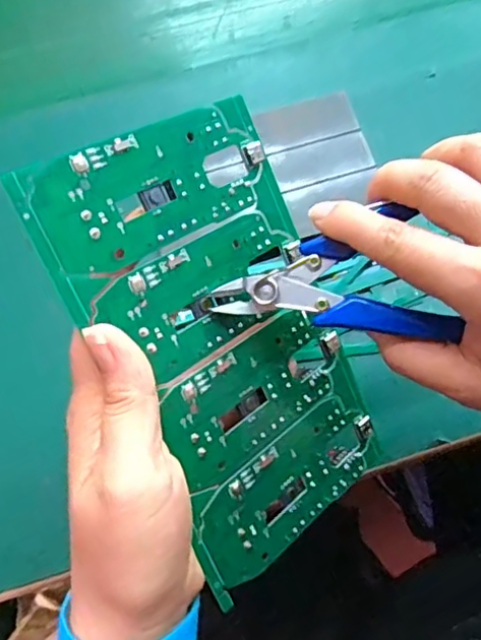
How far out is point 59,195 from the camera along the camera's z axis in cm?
21.2

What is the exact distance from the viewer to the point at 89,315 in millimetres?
218

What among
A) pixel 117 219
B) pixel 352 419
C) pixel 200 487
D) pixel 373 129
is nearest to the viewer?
pixel 117 219

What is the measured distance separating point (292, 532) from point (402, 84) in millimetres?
308

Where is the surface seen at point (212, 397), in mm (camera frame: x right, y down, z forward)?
(-11, 32, 248)

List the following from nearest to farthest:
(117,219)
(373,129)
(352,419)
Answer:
(117,219)
(352,419)
(373,129)

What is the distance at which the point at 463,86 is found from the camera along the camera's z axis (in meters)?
0.394

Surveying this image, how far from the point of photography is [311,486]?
10.95 inches

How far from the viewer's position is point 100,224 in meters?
0.220

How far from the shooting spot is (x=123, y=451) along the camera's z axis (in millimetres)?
205

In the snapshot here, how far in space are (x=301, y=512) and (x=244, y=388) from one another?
67 mm

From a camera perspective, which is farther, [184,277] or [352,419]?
[352,419]

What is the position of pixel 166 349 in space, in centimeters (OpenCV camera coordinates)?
(-2.9, 1.1, 23.6)

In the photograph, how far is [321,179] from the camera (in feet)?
1.209

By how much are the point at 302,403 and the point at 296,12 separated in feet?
1.039

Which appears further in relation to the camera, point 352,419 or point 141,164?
point 352,419

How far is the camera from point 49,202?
0.688 feet

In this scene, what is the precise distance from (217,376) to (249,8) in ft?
1.055

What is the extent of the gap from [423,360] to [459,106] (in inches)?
9.62

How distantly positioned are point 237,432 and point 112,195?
110 millimetres

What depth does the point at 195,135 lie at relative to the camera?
0.793ft

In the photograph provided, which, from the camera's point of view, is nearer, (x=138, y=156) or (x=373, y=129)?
(x=138, y=156)

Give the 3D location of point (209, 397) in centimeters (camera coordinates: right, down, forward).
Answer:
(-1.2, 3.2, 24.7)
